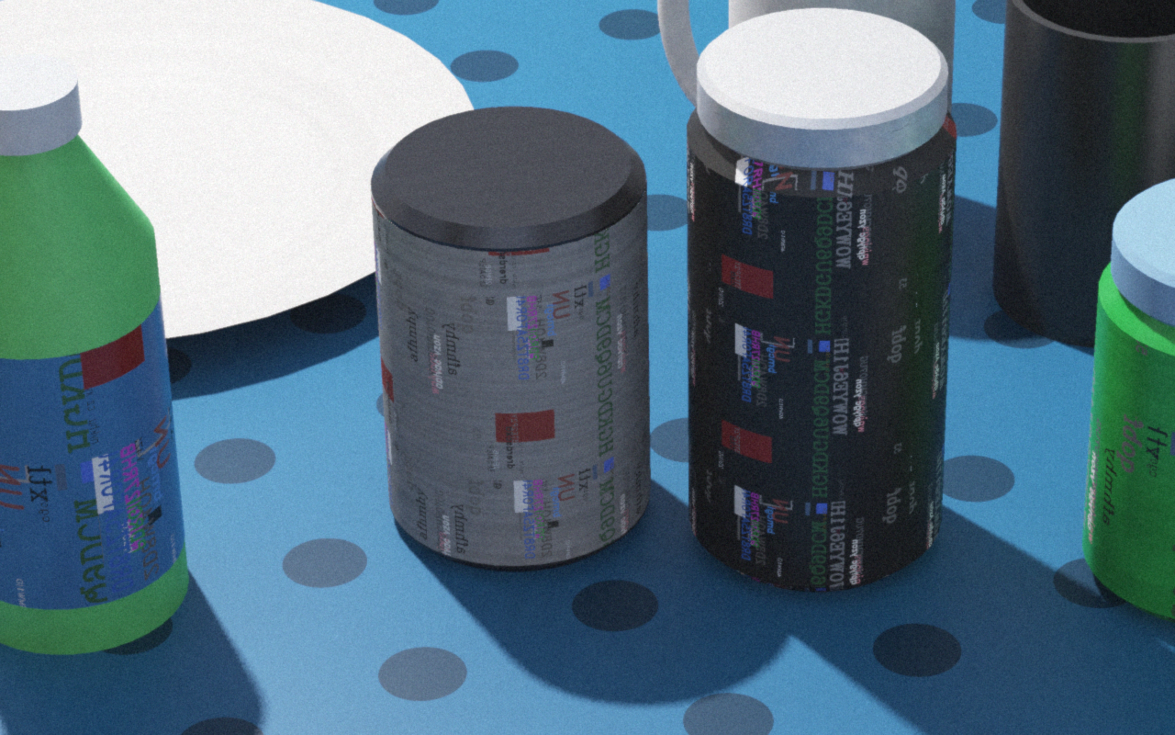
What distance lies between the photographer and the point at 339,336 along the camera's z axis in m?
1.110

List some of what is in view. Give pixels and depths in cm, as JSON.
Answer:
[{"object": "jar", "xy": [819, 297], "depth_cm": 93.7}]

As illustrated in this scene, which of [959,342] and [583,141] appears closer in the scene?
[583,141]

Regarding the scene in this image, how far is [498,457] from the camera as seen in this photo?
3.216 ft

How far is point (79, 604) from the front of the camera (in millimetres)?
969

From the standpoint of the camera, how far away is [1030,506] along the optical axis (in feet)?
3.369

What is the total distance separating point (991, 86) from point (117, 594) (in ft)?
1.327

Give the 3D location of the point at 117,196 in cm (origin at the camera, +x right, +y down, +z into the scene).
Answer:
(-12.1, -4.4, 93.5)

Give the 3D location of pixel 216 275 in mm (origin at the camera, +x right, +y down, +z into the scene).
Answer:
(-116, -29, 1134)

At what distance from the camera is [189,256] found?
3.755ft

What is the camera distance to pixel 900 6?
108.8 cm

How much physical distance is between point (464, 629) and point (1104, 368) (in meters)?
0.185

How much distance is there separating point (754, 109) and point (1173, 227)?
11.6cm

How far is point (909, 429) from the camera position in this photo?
0.969 meters

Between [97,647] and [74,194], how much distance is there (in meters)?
0.131

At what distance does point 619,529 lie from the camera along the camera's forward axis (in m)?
1.008

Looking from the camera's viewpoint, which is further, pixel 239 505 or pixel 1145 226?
pixel 239 505

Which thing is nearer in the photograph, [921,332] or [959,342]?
[921,332]
